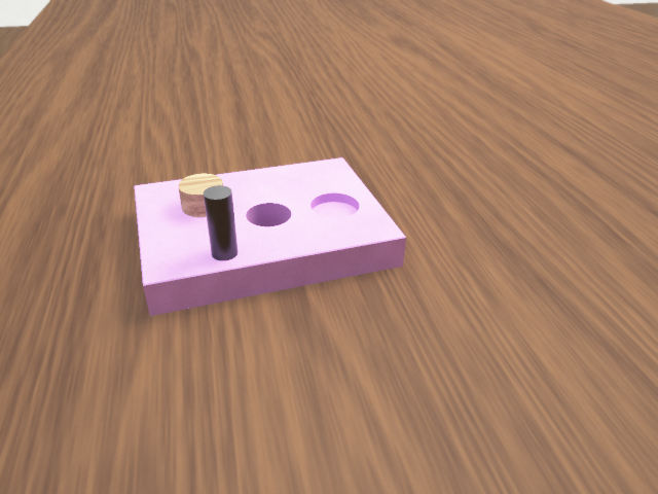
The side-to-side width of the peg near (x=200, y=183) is 0.9 inches.
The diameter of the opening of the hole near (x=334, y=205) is 1.0 inches.
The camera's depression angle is 35°.
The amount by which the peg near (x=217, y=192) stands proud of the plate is 1.2 inches.
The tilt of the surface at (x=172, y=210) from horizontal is 0°.
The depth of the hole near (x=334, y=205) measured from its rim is 0.2 inches.
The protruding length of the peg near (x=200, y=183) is 0.5 inches.
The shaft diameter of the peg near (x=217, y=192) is 0.5 inches.
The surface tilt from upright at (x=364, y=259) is 0°.
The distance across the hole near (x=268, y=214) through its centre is 0.9 inches.
